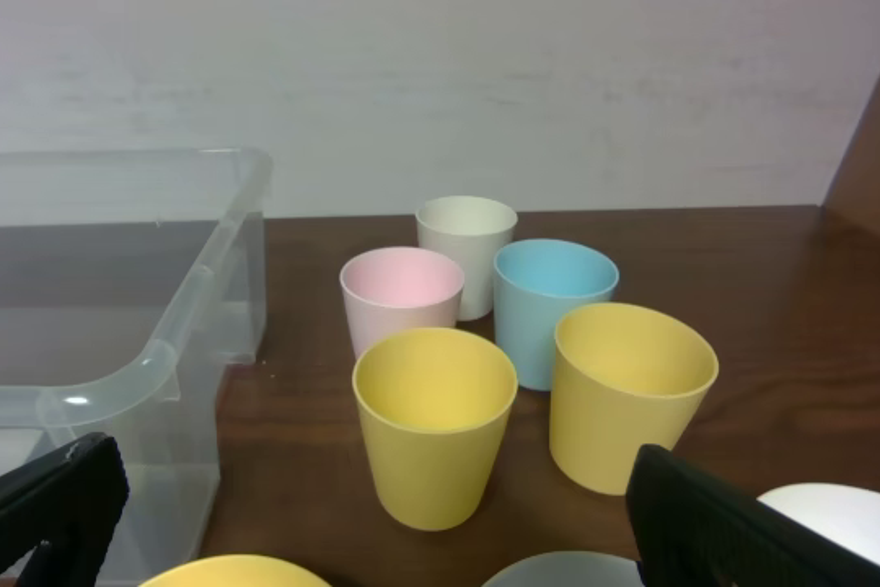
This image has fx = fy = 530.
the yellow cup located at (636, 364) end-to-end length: 4 inches
